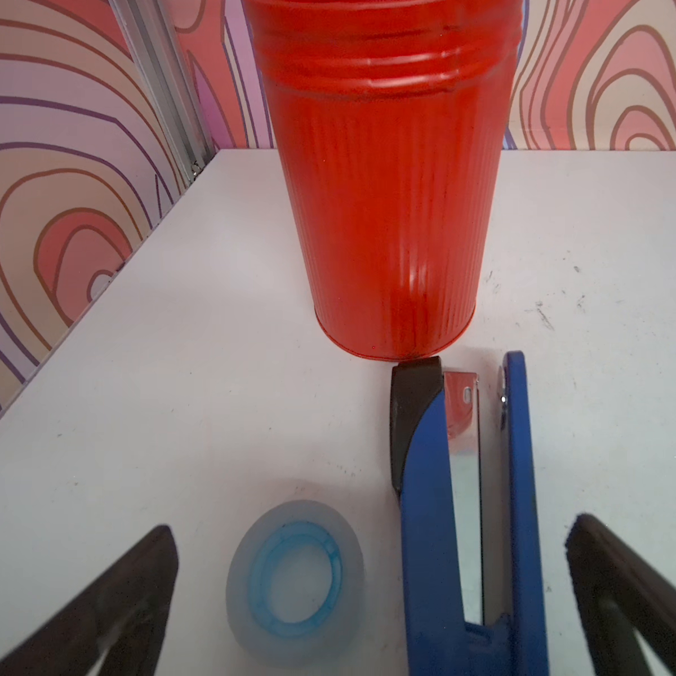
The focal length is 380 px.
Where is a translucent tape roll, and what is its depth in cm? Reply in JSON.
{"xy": [294, 590], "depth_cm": 14.7}
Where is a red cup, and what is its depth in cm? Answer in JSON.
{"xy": [388, 78], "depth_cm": 11.8}
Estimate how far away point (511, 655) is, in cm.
11.3
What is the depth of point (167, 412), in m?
0.210
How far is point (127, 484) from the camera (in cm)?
18.6
